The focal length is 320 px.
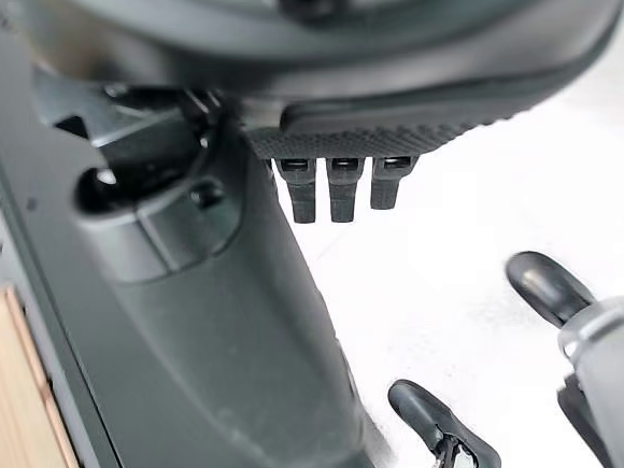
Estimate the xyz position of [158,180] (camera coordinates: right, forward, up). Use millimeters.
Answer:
(-26, 55, 9)

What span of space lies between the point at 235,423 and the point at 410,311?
0.528 meters

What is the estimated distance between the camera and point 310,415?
0.074m

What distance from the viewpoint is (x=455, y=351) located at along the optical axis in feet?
1.697

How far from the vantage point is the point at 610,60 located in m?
0.438

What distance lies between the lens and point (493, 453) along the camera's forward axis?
0.479 metres

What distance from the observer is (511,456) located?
1.537ft

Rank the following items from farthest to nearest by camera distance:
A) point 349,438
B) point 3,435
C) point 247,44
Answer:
point 3,435 > point 349,438 > point 247,44

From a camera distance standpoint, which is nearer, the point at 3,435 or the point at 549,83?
the point at 549,83

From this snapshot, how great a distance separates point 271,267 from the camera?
2.43 inches

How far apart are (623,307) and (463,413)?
319 millimetres

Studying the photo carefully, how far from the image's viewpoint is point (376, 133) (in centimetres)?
7.5

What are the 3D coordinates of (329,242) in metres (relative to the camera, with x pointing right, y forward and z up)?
(0.033, 0.628, -0.016)

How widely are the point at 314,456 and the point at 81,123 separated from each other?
0.087 metres

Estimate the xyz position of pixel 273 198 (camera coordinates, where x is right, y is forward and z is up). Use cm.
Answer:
(-0.8, 6.6, 0.7)

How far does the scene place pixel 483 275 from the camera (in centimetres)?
51.2

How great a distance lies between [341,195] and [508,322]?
46.0 cm

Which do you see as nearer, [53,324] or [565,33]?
[565,33]

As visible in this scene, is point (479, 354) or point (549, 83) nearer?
point (549, 83)

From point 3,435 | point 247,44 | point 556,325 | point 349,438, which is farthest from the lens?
point 556,325

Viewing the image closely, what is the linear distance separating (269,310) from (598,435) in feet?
0.891

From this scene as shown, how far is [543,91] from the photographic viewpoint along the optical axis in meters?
0.058

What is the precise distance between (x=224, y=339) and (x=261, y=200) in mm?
27
